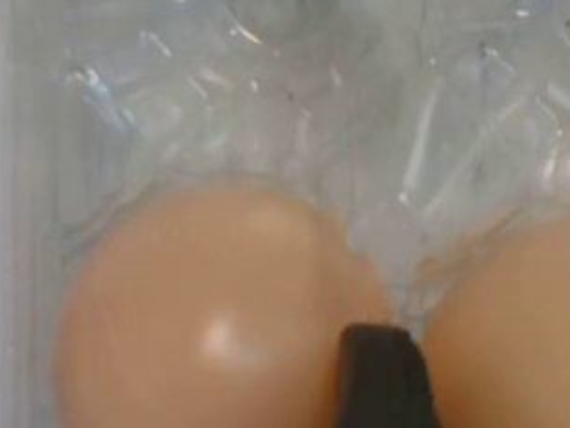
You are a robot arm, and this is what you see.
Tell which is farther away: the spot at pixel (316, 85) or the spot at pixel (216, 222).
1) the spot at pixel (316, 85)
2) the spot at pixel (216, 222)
1) the spot at pixel (316, 85)
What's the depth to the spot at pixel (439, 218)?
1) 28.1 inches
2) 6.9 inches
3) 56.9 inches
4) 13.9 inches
2) 6.9 inches
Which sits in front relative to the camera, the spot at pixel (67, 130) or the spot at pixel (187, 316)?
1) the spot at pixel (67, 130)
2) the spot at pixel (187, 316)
2) the spot at pixel (187, 316)
